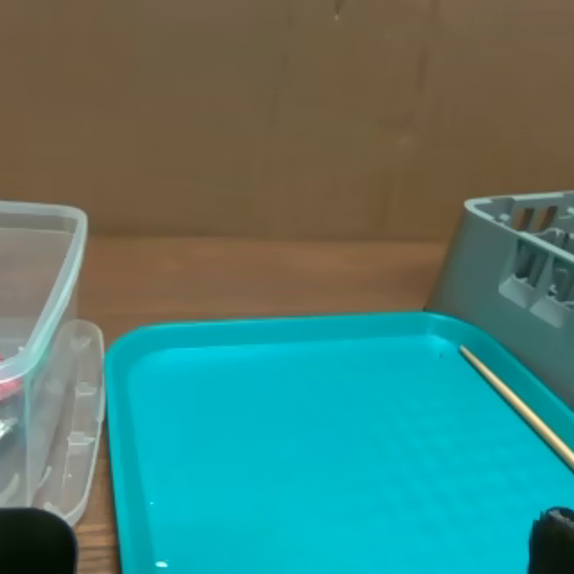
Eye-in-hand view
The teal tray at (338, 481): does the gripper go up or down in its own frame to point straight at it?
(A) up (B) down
B
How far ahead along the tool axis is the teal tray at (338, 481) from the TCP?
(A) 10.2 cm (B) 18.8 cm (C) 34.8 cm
B
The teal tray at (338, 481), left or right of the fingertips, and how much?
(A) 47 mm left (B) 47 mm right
B
